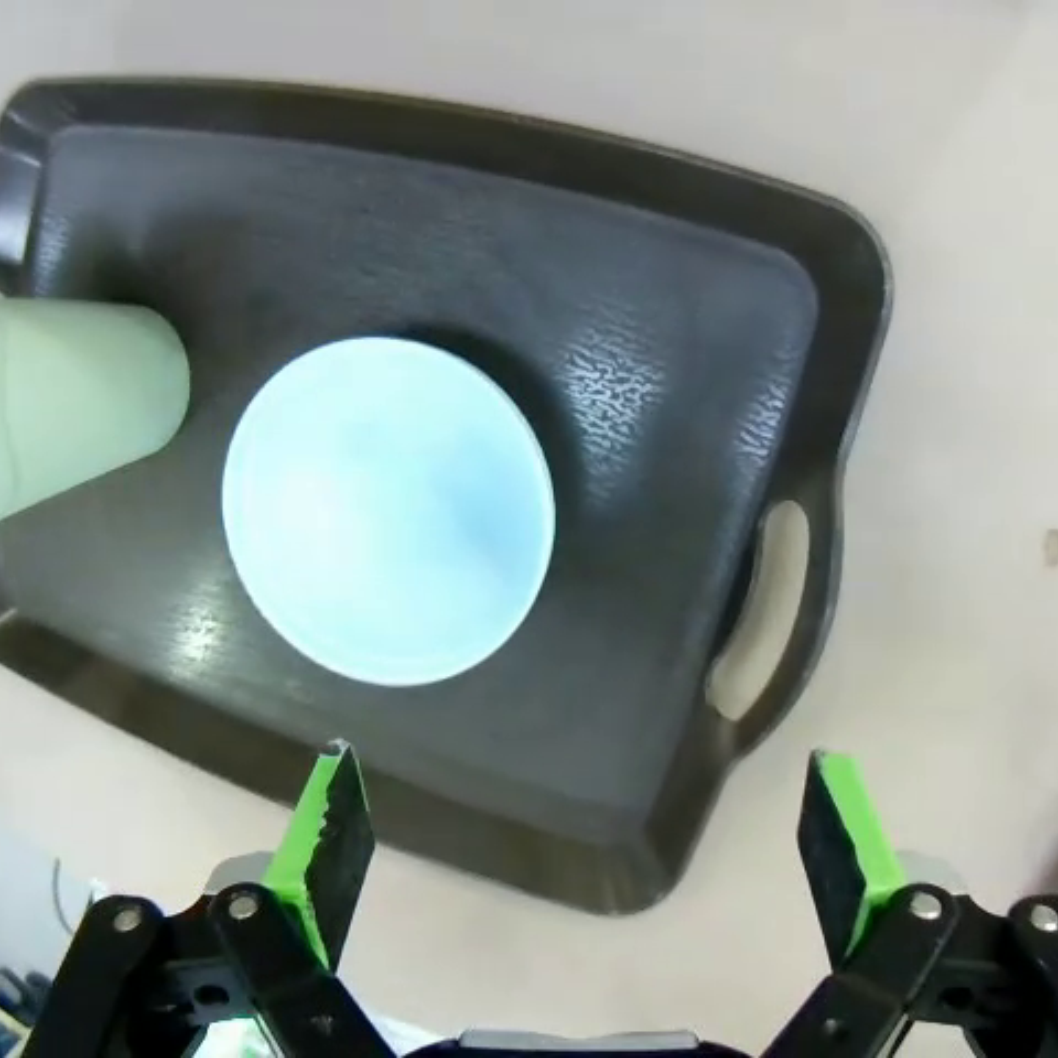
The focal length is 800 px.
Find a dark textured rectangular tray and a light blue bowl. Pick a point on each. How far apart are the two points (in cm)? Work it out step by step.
Dark textured rectangular tray: at (679, 314), depth ≈ 27.1 cm
Light blue bowl: at (384, 483), depth ≈ 24.9 cm
Gap across the image ≈ 11.5 cm
Depth gap = 27.1 − 24.9 = 2.2 cm
Total distance = √(gap across the image² + depth gap²) = √(11.5² + 2.2²) = 11.7 cm
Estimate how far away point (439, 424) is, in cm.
24.0
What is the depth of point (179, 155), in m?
0.28
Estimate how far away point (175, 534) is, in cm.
32.4
